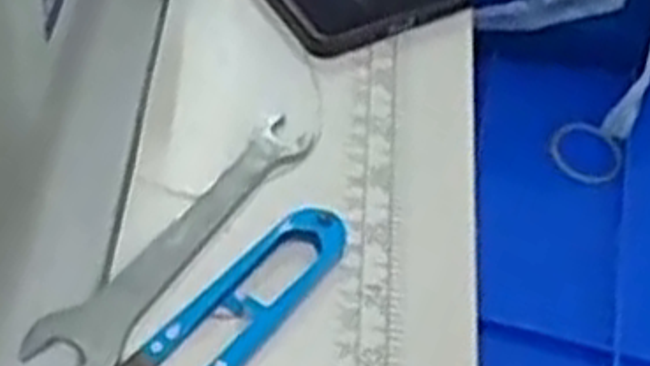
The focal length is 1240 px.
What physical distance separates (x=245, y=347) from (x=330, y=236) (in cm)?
5.0

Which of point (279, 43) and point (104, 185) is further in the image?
point (279, 43)

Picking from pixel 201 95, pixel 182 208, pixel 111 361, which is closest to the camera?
pixel 111 361

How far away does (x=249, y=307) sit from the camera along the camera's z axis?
15.43 inches

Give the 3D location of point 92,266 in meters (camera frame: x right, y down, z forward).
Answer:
(-0.076, 0.027, 0.403)

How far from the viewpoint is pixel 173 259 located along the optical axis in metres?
0.40

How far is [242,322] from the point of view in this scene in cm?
39.0

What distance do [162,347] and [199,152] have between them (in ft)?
0.28

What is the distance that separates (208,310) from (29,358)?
5.7 centimetres

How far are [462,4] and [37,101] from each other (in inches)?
6.89

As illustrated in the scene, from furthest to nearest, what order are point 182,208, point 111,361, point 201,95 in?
point 201,95
point 182,208
point 111,361

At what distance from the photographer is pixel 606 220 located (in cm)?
83.9

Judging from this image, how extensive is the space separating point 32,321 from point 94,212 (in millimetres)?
50

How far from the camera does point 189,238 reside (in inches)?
16.17

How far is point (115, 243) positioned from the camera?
410 millimetres

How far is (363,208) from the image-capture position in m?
0.43

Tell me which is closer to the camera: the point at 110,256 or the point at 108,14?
the point at 110,256

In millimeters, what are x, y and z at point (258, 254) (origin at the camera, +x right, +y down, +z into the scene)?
(-22, 23, 406)

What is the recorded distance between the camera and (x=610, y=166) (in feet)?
2.75

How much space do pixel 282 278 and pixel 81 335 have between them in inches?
2.72

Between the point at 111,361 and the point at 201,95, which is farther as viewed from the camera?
the point at 201,95

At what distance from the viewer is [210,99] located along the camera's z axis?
0.46 meters

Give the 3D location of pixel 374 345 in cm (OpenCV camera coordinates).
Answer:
(1.6, 5.2, 39.2)
